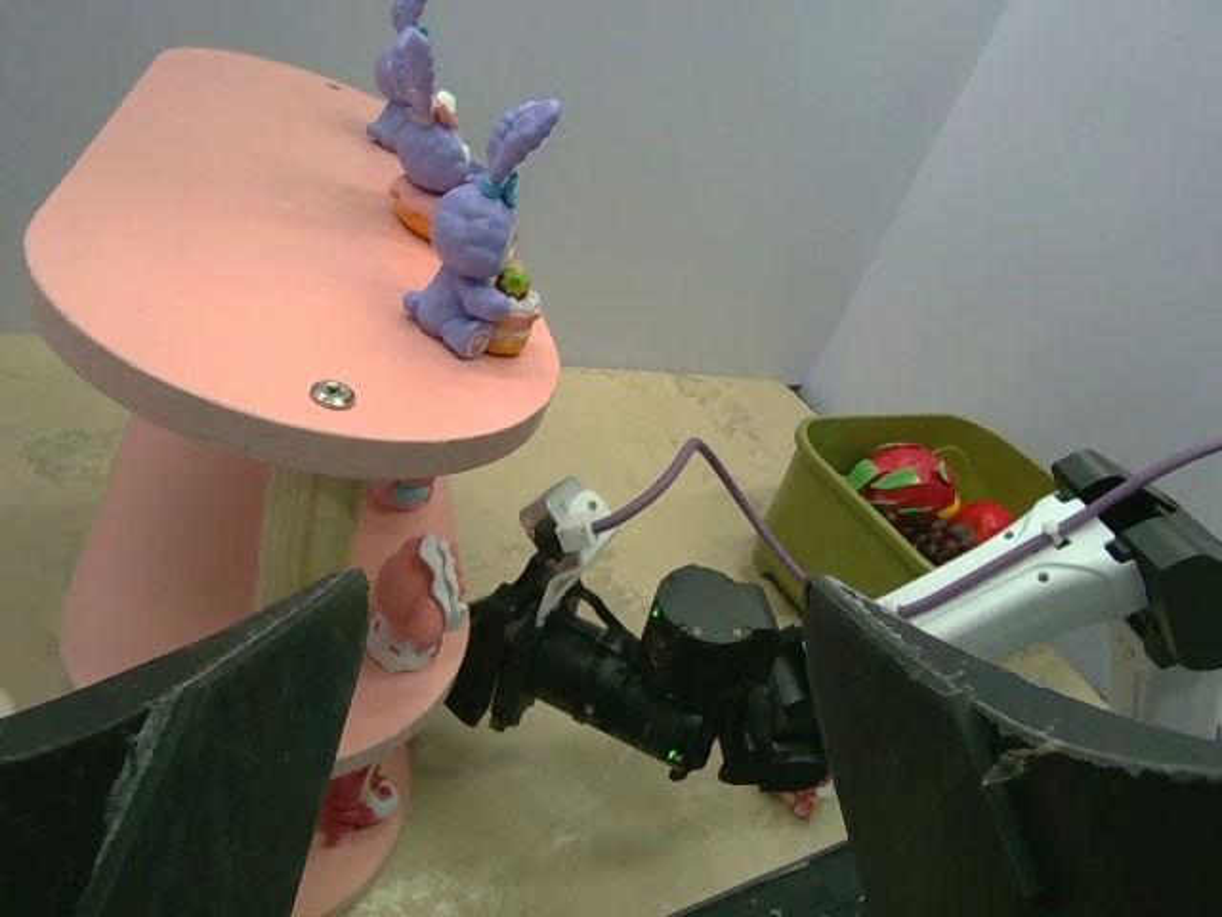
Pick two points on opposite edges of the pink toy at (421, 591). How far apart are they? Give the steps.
Actual span ≈ 6.7 cm
Endpoints: (410, 672), (429, 535)
Apparent span = √((429 - 410)² + (672 - 535)²) = 138 px
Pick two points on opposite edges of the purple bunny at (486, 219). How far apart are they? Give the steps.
Actual span ≈ 8.6 cm
Endpoints: (443, 341), (529, 101)
Apparent span = √((529 - 443)² + (341 - 101)²) = 255 px
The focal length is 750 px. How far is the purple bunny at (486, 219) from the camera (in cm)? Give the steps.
Depth = focal length × actual span / apparent span = 750 × 8.6 / 255 = 25.3 cm
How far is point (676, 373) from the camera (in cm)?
117.9
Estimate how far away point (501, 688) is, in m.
0.449
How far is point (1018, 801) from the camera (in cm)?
6.9
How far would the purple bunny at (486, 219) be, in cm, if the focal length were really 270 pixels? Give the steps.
Depth = focal length × actual span / apparent span = 270 × 8.6 / 255 = 9.1 cm
